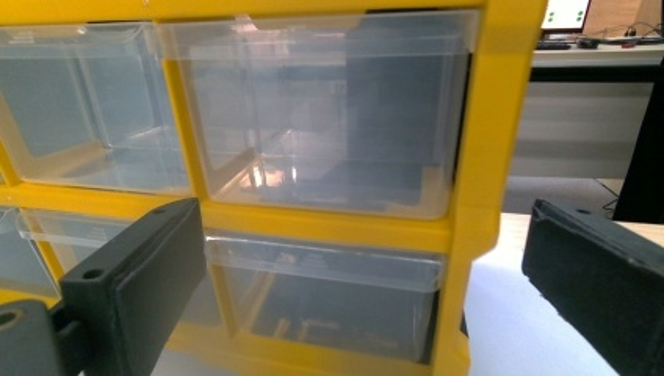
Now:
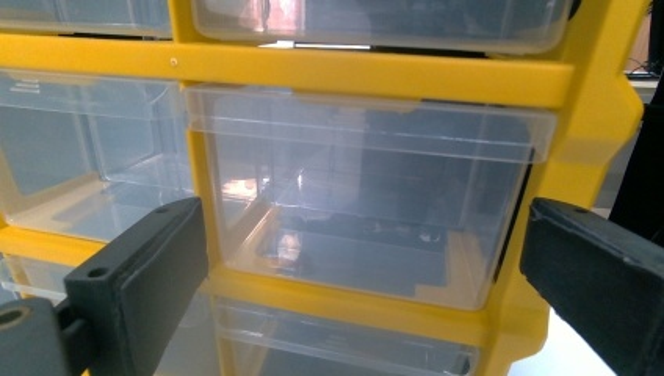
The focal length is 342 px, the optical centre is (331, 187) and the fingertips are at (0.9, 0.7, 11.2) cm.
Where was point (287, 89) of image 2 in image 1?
[245, 16]
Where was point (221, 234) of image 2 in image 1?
[207, 170]
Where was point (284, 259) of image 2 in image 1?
[268, 191]
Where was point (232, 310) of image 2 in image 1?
[222, 240]
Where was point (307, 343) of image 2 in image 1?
[292, 264]
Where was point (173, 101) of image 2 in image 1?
[148, 37]
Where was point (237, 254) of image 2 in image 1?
[223, 190]
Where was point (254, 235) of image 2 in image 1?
[240, 176]
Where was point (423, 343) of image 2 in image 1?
[396, 256]
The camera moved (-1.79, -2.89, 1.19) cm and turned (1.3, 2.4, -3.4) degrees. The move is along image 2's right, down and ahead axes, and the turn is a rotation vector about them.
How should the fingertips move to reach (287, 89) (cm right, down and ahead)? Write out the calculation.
Match in image 1: (245, 16)
Lens distortion: small
With the camera's turn undone = (245, 16) rotated by (-1.3, -2.4, 3.4) degrees = (241, 19)
Shift in y = 19 - 89 = -70 px
Pixels from centre = 19 - 187 = -168 px
Depth = (focal length * move down - pixels from centre * move ahead) / shift = (342 * (-2.89) - (-168) * 1.19) / (-70) = (-988.38 - (-199.92)) / (-70) = -788.46 / (-70) = 11.3 cm
Right of the camera = (x - centre x) * depth / focal length = (287 - 331) * 11.3 / 342 = -1.5 cm
Down from the camera = (y - centre y) * depth / focal length = (89 - 187) * 11.3 / 342 = -3.2 cm
Offset = (right, down, depth) - fingertips = (-1.5, -3.2, 11.3) - (0.9, 0.7, 11.2) = (-2.4, -3.9, 0.1) cm
Between the fingers? no
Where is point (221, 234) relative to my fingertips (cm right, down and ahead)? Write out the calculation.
Match in image 1: (207, 170)
Lens distortion: small
With the camera's turn undone = (207, 170) rotated by (-1.3, -2.4, 3.4) degrees = (192, 170)
Shift in y = 170 - 234 = -64 px
Pixels from centre = 170 - 187 = -17 px
Depth = (focal length * move down - pixels from centre * move ahead) / shift = (342 * (-2.89) - (-17) * 1.19) / (-64) = (-988.38 - (-20.23)) / (-64) = -968.15 / (-64) = 15.1 cm
Right of the camera = (x - centre x) * depth / focal length = (221 - 331) * 15.1 / 342 = -4.9 cm
Down from the camera = (y - centre y) * depth / focal length = (234 - 187) * 15.1 / 342 = 2.1 cm
Offset = (right, down, depth) - fingertips = (-4.9, 2.1, 15.1) - (0.9, 0.7, 11.2) = (-5.8, 1.4, 3.9) cm
Between the fingers? no
